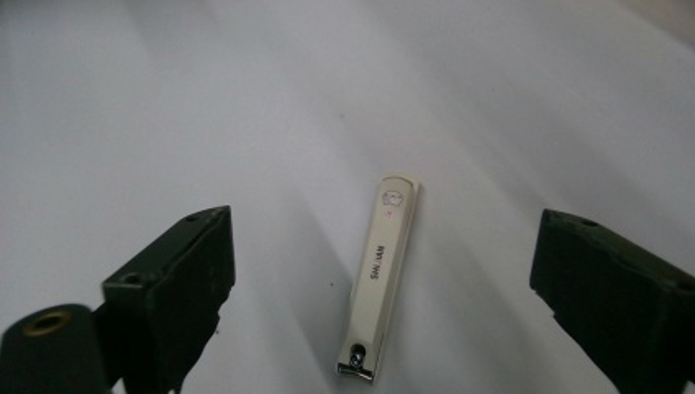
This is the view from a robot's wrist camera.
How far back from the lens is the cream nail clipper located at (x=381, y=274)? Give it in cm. 11.4 cm
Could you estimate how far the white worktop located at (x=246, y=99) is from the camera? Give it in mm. 168 mm
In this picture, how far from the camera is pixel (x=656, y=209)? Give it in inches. 4.7 in
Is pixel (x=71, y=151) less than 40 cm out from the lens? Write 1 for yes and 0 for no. 1
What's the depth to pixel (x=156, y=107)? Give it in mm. 173 mm
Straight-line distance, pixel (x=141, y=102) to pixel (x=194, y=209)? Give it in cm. 7.2 cm
